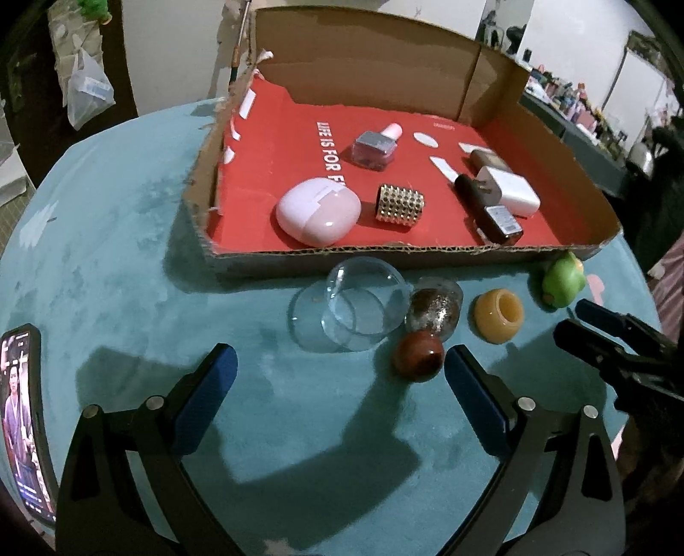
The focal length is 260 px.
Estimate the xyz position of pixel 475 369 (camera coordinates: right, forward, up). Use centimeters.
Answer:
(5.1, 8.6, -3.6)

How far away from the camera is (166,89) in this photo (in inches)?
34.39

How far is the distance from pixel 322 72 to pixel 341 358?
12.15 inches

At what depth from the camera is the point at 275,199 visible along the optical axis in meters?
0.167

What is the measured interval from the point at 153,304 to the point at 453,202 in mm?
238

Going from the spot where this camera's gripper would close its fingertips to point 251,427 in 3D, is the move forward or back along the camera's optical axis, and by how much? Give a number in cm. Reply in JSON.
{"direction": "back", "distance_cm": 2.5}

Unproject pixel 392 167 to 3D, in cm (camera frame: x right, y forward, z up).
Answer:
(4.8, 22.3, 9.6)

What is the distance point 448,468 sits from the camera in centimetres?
10.2

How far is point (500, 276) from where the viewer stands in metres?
0.175

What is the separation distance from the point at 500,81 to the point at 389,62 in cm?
17.5

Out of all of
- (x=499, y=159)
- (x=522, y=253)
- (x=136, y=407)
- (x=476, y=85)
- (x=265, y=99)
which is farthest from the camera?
(x=476, y=85)

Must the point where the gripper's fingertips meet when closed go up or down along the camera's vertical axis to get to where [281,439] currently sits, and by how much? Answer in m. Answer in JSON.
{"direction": "down", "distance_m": 0.044}

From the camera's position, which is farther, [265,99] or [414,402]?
[265,99]

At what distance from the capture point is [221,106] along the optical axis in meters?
0.135

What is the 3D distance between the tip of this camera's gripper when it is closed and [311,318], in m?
0.021

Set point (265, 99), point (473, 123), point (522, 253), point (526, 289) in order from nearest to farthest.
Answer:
point (522, 253) < point (526, 289) < point (265, 99) < point (473, 123)

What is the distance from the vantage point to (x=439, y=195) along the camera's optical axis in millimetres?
209

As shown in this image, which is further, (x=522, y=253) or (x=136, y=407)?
(x=522, y=253)

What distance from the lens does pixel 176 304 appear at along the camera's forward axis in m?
0.133

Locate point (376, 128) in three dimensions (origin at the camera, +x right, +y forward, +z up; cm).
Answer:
(4.2, 26.5, 16.4)

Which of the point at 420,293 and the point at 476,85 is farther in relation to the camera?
the point at 476,85

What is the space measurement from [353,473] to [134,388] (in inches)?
4.85

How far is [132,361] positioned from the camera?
0.109 m

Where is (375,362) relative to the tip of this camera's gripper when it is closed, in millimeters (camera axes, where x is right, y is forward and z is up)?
(19, 1, -12)

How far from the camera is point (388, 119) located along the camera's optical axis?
0.286m

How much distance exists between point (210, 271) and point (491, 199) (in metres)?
0.229

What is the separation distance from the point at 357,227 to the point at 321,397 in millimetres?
110
